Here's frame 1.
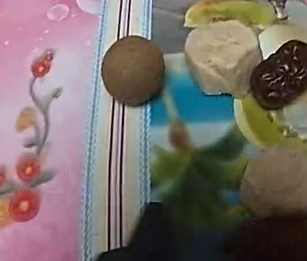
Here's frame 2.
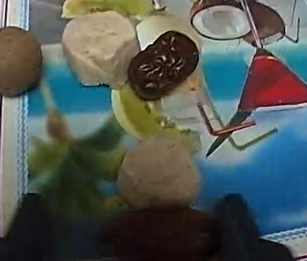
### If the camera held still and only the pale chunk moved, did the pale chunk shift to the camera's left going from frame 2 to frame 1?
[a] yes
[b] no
[b]

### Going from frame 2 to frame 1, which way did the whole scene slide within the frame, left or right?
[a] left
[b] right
[b]

